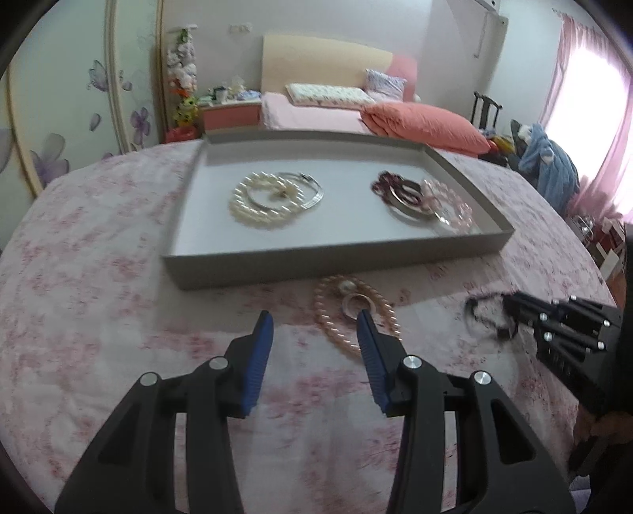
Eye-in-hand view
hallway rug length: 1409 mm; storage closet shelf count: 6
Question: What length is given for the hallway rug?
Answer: 1409 mm

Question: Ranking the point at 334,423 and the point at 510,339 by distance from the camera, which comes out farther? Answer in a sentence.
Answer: It's the point at 510,339.

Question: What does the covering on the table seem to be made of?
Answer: Fabric

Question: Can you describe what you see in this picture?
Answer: A bedroom with a table covered in a pink floral cloth, where a shallow tray holds bracelets and more jewelry lies beside it, with gripper fingers in front and a bed in the background.

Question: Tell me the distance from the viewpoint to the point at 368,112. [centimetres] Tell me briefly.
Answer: 133.2 centimeters from the camera.

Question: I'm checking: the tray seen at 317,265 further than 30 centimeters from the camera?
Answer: no

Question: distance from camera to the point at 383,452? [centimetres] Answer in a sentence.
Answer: The point at 383,452 sits about 9.8 centimeters away.

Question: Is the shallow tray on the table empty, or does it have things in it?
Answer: It has things in it

